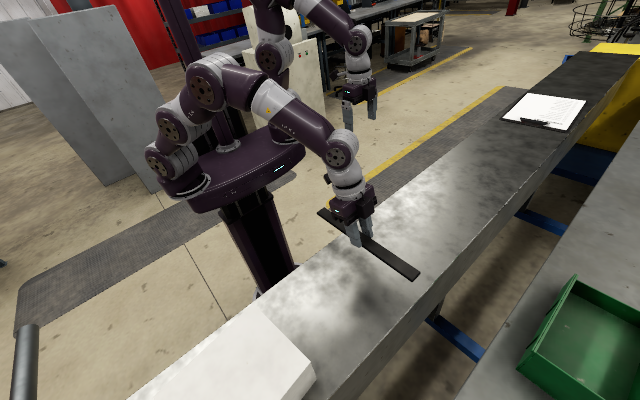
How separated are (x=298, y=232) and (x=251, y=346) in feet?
5.997

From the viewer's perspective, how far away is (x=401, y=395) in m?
1.346

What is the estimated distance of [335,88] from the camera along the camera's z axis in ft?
15.394

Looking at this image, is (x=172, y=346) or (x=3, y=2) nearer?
(x=172, y=346)

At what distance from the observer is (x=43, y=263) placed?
242.0 cm

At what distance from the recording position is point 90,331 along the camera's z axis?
184.6 cm

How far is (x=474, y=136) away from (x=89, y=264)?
9.927 ft

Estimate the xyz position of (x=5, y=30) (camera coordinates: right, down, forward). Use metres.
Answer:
(-2.741, -1.477, 2.312)

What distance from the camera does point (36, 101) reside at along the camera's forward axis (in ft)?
8.569

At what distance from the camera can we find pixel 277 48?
2.408ft

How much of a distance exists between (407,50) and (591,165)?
4.779 m

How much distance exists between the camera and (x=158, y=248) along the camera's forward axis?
235.4 centimetres

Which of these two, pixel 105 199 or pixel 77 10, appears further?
pixel 105 199

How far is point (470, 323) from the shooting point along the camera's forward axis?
1.557 meters

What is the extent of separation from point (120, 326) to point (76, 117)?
93.44 inches

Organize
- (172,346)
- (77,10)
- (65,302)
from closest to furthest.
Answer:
1. (172,346)
2. (65,302)
3. (77,10)

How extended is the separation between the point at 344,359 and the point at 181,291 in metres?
1.881

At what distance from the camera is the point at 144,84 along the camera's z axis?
253.8 centimetres

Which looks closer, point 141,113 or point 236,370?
point 236,370

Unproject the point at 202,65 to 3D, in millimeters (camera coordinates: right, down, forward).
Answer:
(-205, -235, 463)

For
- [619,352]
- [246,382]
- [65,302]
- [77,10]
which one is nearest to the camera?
[246,382]

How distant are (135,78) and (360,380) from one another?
3031 mm

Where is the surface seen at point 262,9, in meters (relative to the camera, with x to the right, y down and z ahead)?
(-0.147, -0.487, 0.679)
